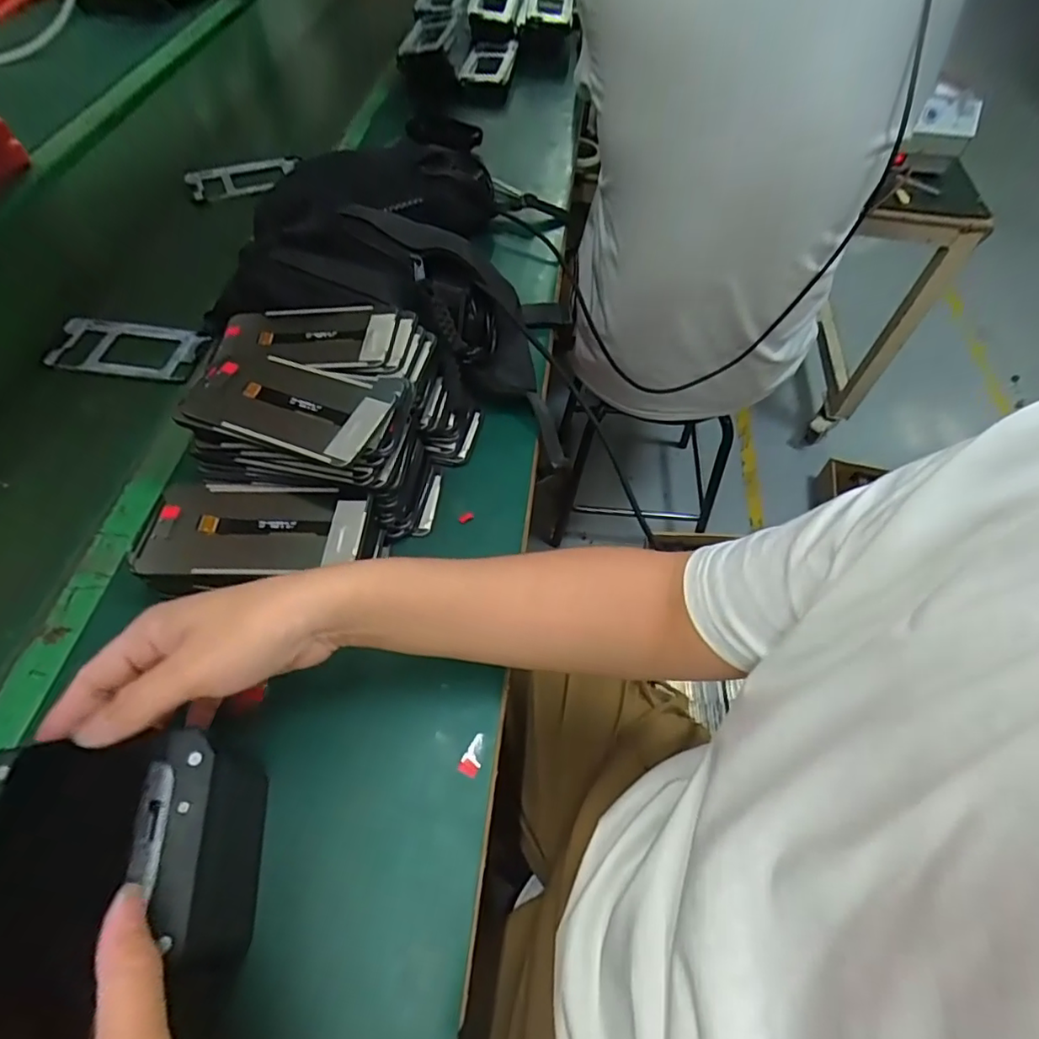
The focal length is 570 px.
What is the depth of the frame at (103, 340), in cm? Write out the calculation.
Edges: (60, 341), (199, 357)
Real size ≈ 14.6 cm
Size in pixels = sqrt((199 - 60)^2 + (357 - 341)^2) = 140 px
Distance = focal length * real size / size in pixels = 570 * 14.6 / 140 = 59.4 cm
